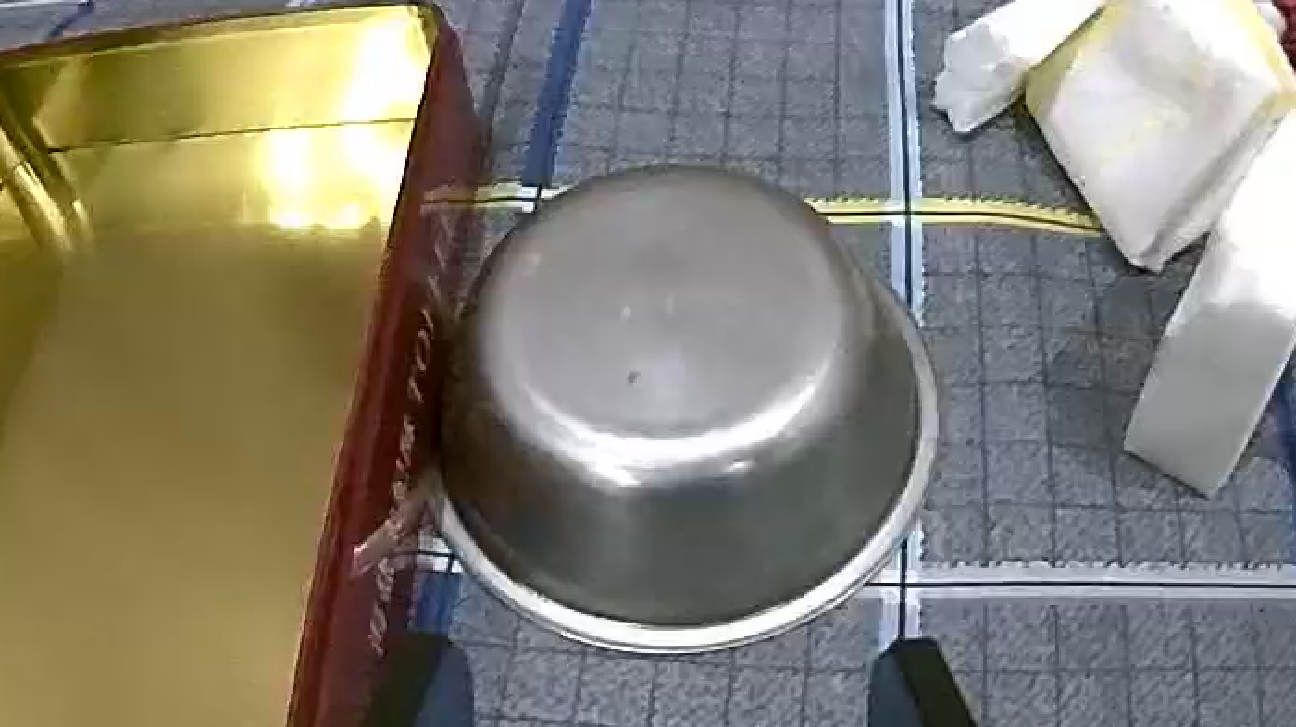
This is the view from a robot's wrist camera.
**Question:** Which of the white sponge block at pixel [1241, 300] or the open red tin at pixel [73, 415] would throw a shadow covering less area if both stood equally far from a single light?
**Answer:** The white sponge block

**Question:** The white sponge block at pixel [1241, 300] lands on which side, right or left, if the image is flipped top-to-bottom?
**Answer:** Right

